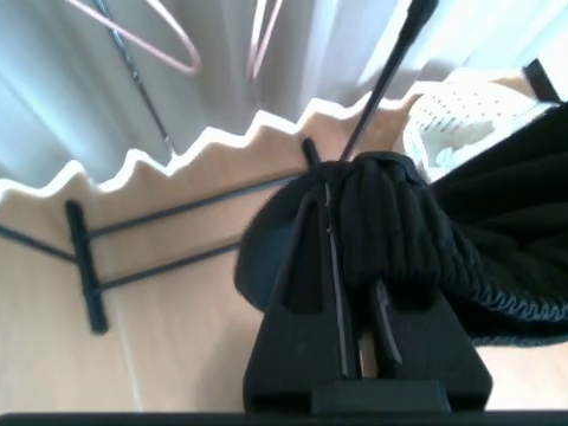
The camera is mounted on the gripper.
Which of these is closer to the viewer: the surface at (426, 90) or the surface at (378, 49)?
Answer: surface at (378, 49)
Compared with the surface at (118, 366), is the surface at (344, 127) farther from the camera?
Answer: Yes
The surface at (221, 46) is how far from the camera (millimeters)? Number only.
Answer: 866
